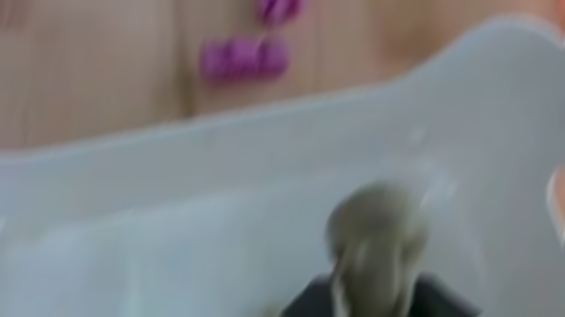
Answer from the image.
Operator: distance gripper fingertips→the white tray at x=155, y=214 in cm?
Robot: approx 10.3 cm
